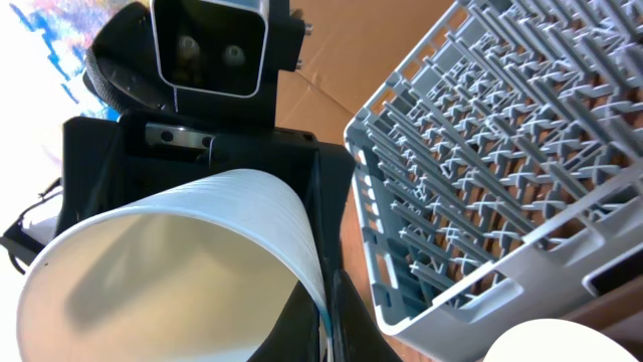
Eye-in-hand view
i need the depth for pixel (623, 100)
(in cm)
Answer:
~33.5 centimeters
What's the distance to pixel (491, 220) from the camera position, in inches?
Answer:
~15.7 inches
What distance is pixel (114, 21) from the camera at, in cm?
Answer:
~19.1 centimeters
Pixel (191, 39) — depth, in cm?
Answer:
~12.7 centimeters
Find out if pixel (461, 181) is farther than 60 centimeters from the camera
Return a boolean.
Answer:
False
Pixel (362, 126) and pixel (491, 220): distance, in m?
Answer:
~0.357 meters
